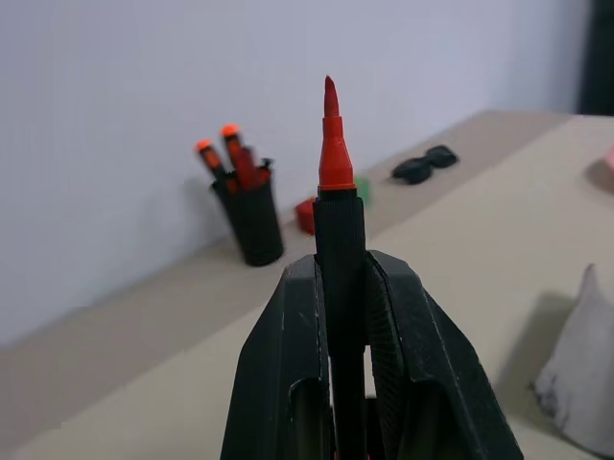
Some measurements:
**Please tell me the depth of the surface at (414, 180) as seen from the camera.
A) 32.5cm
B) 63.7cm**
B)

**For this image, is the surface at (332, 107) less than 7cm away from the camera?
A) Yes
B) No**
B)

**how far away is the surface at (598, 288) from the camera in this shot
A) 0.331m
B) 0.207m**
A)

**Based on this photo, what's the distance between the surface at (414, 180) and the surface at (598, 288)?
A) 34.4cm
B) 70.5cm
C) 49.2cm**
A)

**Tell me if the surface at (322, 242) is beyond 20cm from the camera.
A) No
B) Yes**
A)

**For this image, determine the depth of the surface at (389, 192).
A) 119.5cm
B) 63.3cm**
B)

